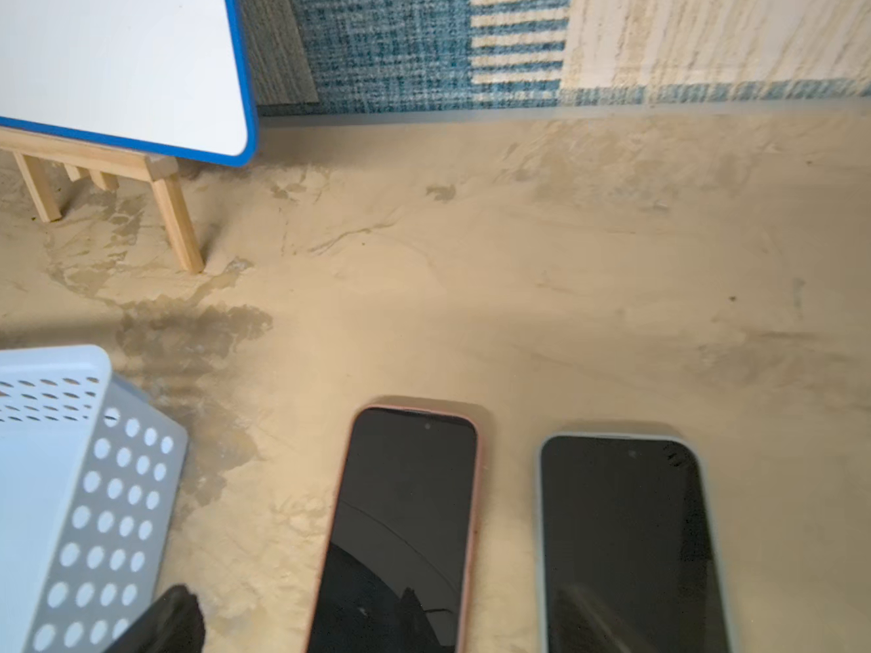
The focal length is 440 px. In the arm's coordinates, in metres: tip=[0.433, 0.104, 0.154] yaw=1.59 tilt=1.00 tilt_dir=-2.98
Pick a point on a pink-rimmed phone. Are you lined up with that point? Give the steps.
Pink-rimmed phone: pixel (394, 573)
Going straight down, the gripper lands at: (437, 627)
Error right in the image ~ -0.020 m
Error up in the image ~ 0.021 m
Image right, in the arm's axes = (cos(yaw), sin(yaw)) = (cos(1.59), sin(1.59)) = (-0.019, 1.000)
Image up, in the arm's axes = (-sin(yaw), cos(yaw)) = (-1.000, -0.019)
Move = error right * image right + error up * image up = -0.020 * (-0.019, 1.000) + 0.021 * (-1.000, -0.019) = (-0.021, -0.020) m
New position = tip + move = (0.433, 0.104) + (-0.021, -0.020) = (0.412, 0.084) m
Distance to move = sqrt((-0.021)**2 + (-0.020)**2) = 0.029 m
Lined up (within 0.02 m)? 0.029 >= 0.02, so no
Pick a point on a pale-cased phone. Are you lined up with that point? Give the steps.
Pale-cased phone: pixel (632, 552)
Going straight down, the gripper lands at: (437, 627)
Error right in the image ~ 0.092 m
Error up in the image ~ 0.028 m
Image right, in the arm's axes = (cos(yaw), sin(yaw)) = (cos(1.59), sin(1.59)) = (-0.019, 1.000)
Image up, in the arm's axes = (-sin(yaw), cos(yaw)) = (-1.000, -0.019)
Move = error right * image right + error up * image up = 0.092 * (-0.019, 1.000) + 0.028 * (-1.000, -0.019) = (-0.030, 0.091) m
New position = tip + move = (0.433, 0.104) + (-0.030, 0.091) = (0.403, 0.195) m
Distance to move = sqrt((-0.030)**2 + 0.091**2) = 0.096 m
Lined up (within 0.02 m)? 0.096 >= 0.02, so no
